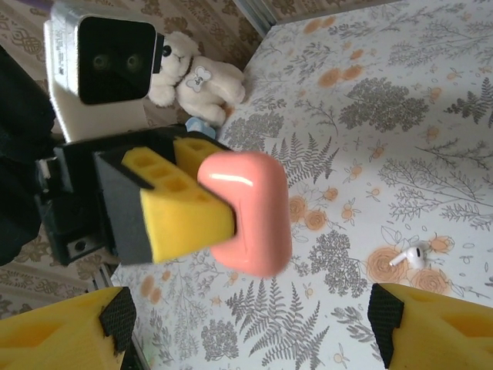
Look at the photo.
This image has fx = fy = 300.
**Would at least one of these be false in the camera view: 'the white earbud at <408, 255> is right of the gripper', 'the gripper is left of the white earbud at <408, 255>'?**
no

**Would someone who claims the white earbud at <408, 255> lies left of the image centre be mistaken?**
yes

